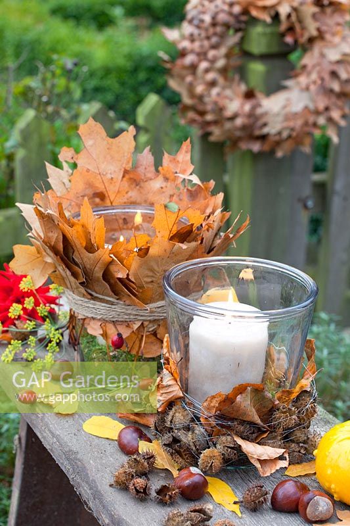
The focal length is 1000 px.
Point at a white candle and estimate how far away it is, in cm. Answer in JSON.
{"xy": [225, 352], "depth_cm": 93.2}
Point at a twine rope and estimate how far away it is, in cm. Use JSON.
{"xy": [115, 308], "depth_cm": 101.6}
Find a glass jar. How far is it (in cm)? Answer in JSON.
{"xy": [237, 323], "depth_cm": 92.4}
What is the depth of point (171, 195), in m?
1.114
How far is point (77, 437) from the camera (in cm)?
99.9
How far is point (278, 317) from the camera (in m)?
0.919
